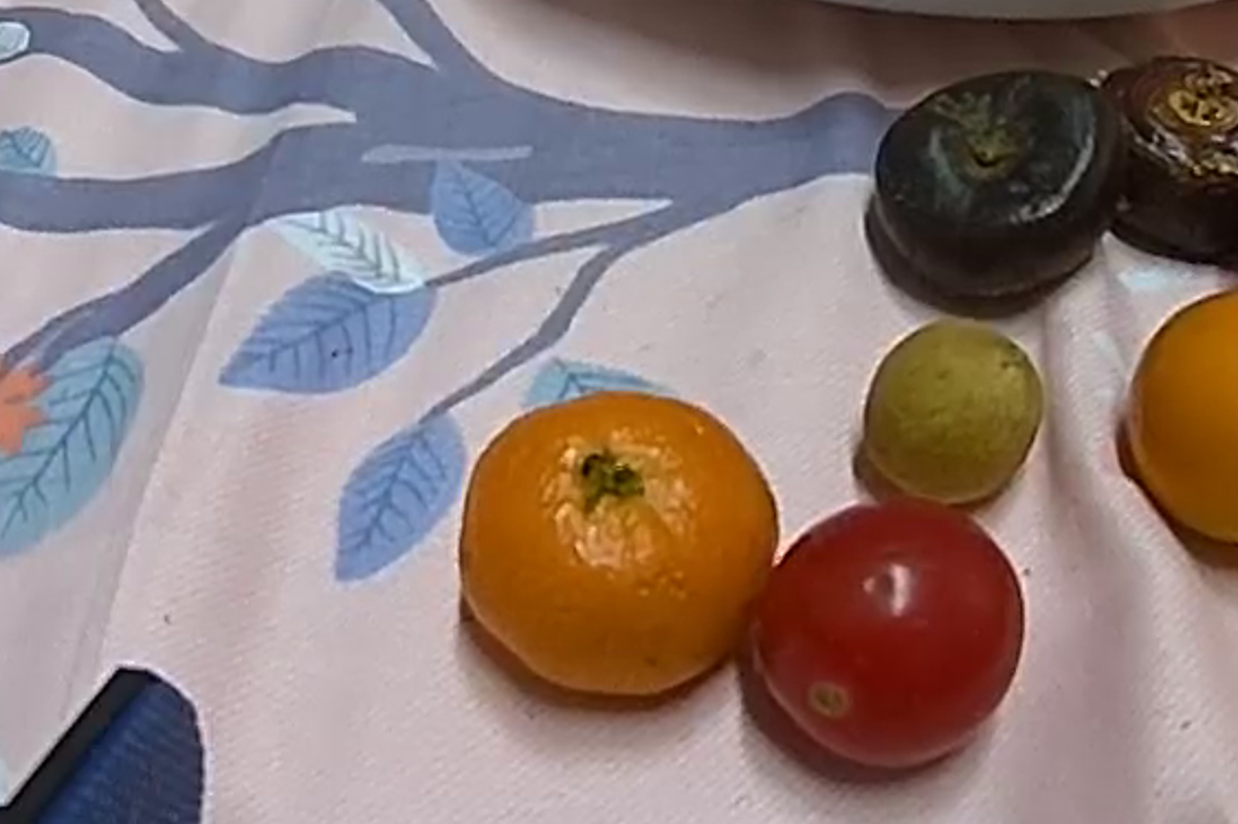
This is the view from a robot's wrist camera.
**Question:** If some code reports x(the mandarin at column 619, row 541) < x(the tomato at column 889, row 636) for this photo, which way across the image, left or right, does its x-axis run?
**Answer:** right

**Question:** If a caption for this image read 'the mandarin at column 619, row 541 is on the right, the tomato at column 889, row 636 is on the left', would the caption contain an error?
**Answer:** yes

